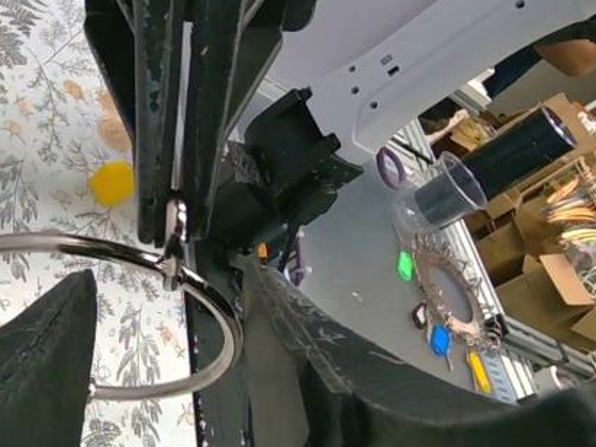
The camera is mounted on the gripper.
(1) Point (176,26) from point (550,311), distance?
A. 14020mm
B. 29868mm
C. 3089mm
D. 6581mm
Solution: C. 3089mm
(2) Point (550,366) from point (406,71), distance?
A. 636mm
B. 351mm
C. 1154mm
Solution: A. 636mm
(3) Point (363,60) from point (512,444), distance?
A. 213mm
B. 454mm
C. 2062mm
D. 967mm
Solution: B. 454mm
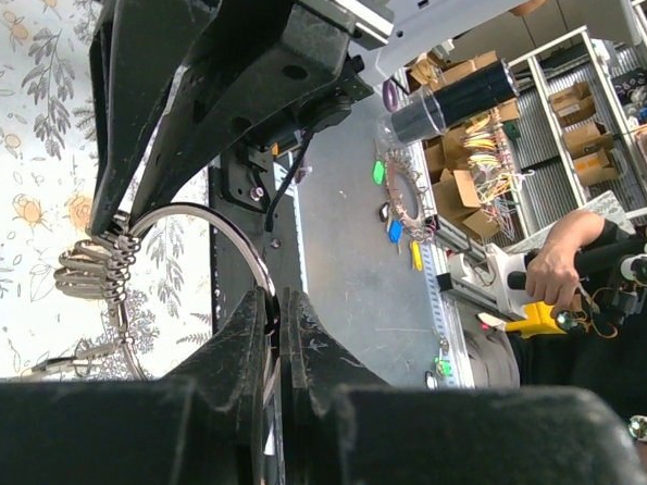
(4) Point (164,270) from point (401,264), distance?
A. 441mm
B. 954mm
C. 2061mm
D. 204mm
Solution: A. 441mm
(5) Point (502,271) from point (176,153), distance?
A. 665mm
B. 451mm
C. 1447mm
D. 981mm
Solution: D. 981mm
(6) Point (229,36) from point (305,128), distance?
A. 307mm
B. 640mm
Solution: A. 307mm
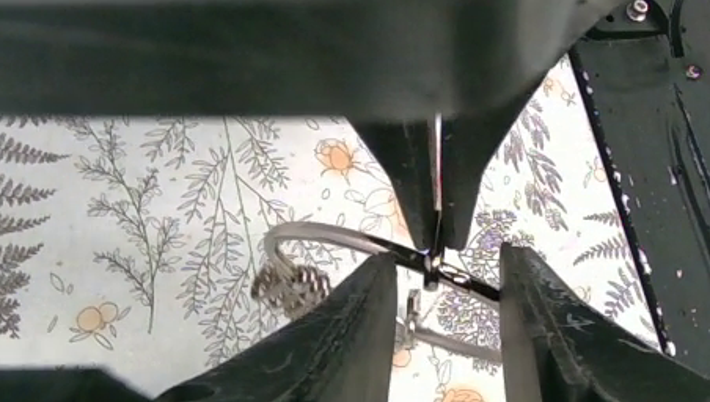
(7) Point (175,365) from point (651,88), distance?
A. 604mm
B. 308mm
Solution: B. 308mm
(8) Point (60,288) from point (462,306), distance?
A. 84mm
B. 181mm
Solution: B. 181mm
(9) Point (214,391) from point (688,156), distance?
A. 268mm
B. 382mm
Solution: B. 382mm
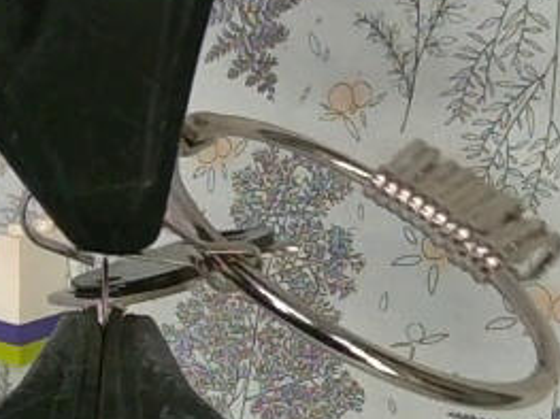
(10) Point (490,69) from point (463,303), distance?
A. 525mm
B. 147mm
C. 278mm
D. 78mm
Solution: D. 78mm
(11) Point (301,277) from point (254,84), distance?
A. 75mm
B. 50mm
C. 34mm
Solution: A. 75mm
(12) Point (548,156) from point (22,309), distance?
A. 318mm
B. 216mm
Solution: B. 216mm
